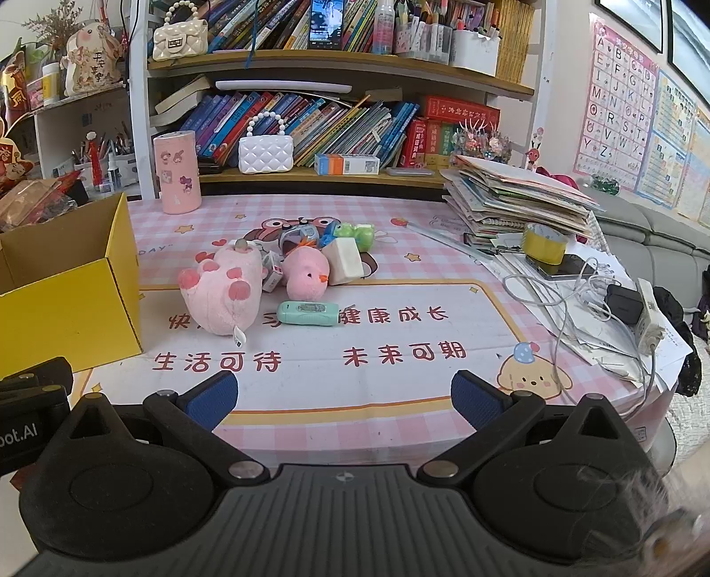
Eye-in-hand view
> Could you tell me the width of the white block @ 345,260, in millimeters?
39 millimeters.
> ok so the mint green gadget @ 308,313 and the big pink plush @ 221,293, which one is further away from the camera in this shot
The mint green gadget.
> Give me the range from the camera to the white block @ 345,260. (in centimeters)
40.8 centimeters.
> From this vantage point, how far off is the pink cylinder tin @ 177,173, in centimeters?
56.3 centimeters.
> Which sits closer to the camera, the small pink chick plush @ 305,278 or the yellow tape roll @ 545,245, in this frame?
The small pink chick plush.
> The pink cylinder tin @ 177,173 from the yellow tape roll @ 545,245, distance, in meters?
0.701 meters.
